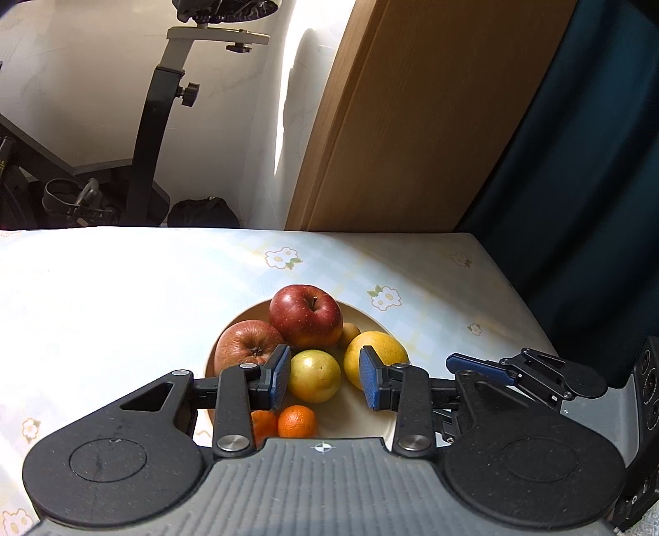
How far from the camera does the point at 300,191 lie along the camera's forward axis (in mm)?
450

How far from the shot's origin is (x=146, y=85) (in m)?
0.63

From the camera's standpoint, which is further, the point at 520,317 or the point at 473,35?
the point at 520,317

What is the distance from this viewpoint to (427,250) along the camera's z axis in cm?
48.7

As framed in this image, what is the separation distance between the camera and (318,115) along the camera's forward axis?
36.9cm

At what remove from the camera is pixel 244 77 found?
2.426 ft

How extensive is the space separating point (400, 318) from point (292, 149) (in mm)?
346

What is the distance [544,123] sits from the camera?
0.38m

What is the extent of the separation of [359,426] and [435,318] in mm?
187

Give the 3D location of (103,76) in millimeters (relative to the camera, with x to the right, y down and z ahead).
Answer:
(-624, -570, 549)

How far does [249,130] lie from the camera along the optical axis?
0.88m

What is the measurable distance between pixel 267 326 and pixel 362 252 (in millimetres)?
230

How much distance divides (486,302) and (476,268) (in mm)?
79

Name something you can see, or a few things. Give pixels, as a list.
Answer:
- dark blue curtain (584, 164)
- white wall (82, 103)

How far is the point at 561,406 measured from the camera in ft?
0.51

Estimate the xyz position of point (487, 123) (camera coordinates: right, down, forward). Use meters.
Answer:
(0.249, -0.241, 0.383)

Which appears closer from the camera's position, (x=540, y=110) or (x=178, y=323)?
(x=178, y=323)

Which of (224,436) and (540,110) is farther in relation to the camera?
(540,110)
